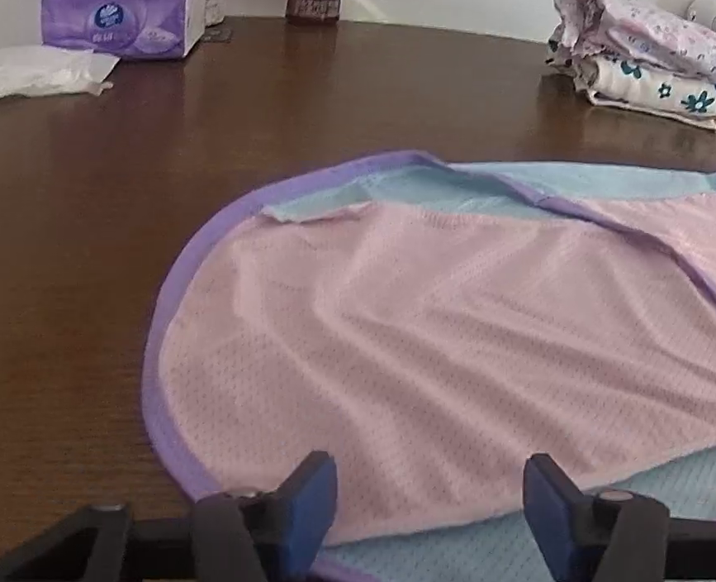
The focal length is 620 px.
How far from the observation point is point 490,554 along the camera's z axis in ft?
0.505

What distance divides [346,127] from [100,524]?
33.9 cm

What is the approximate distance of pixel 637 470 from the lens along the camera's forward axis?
0.177 metres

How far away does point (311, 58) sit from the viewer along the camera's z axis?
0.533 metres

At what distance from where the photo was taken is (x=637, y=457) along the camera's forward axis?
182 millimetres

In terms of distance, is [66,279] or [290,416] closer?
[290,416]

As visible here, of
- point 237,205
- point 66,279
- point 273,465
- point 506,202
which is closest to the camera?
point 273,465

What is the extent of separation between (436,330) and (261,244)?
0.283 ft

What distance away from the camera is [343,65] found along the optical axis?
0.521 m

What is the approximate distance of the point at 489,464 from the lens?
0.178m

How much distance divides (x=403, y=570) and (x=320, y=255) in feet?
0.471

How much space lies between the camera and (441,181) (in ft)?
1.073

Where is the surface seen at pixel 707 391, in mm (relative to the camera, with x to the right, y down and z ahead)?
(136, 39, 210)

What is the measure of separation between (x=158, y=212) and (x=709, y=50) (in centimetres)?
49.0

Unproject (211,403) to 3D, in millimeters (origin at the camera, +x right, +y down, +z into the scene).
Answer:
(-47, 35, 191)

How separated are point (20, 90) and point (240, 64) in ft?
0.629

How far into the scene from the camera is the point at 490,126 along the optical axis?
0.425 meters

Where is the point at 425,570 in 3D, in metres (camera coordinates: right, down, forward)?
(0.017, 0.074, 0.150)

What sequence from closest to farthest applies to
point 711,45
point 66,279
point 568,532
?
point 568,532 < point 66,279 < point 711,45

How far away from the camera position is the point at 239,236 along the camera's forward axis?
0.877 ft

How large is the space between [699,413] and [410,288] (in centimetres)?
12.4

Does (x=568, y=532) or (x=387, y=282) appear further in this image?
(x=387, y=282)

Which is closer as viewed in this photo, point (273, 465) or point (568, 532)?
point (568, 532)
